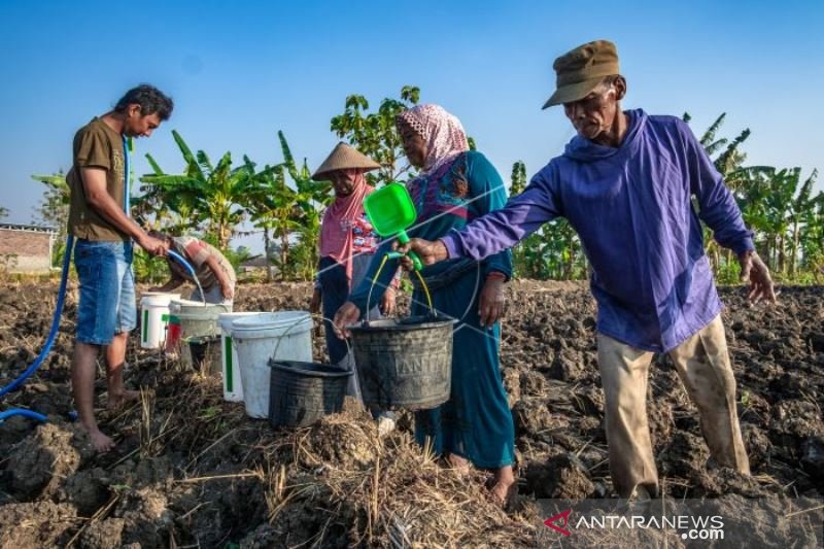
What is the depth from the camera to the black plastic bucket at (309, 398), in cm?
279.1
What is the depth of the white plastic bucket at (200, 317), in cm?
430.9
